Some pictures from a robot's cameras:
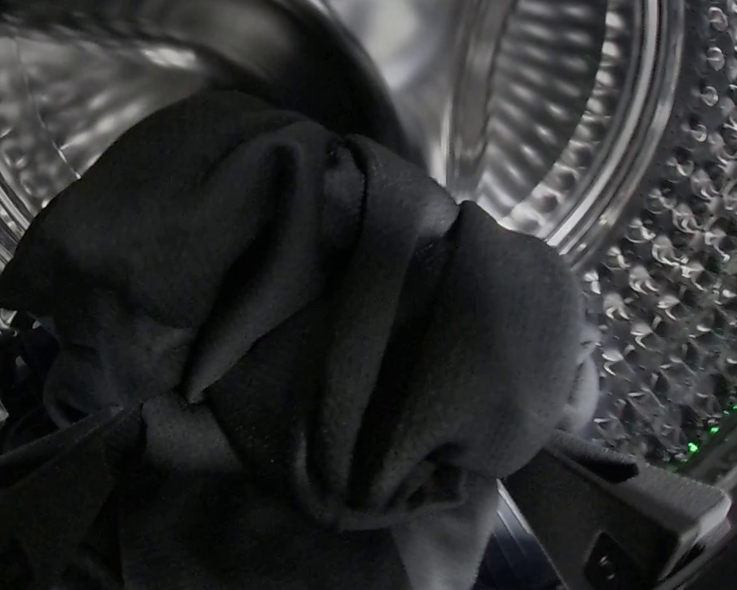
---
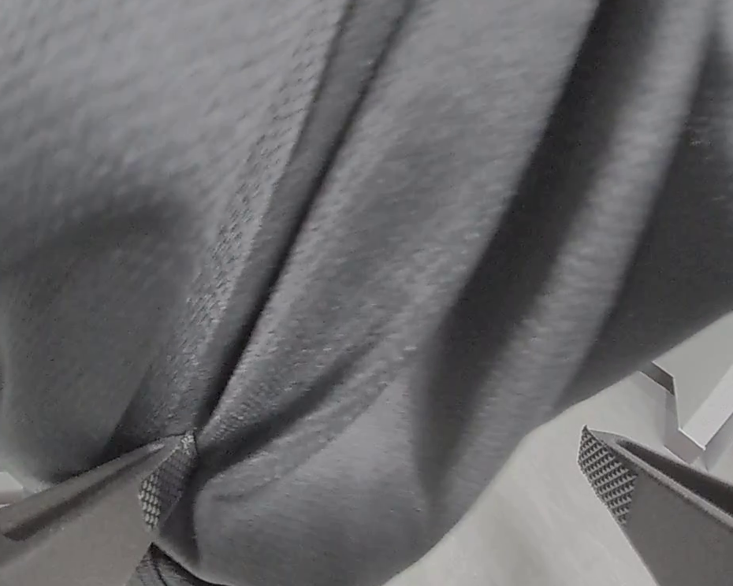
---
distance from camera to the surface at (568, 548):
31 in
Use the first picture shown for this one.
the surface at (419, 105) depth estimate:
6 in
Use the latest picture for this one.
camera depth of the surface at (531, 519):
33 in
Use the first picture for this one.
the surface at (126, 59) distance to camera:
4 in
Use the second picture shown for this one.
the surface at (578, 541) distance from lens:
32 in
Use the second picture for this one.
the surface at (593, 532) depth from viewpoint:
34 in
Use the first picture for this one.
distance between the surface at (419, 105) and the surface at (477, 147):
2 in
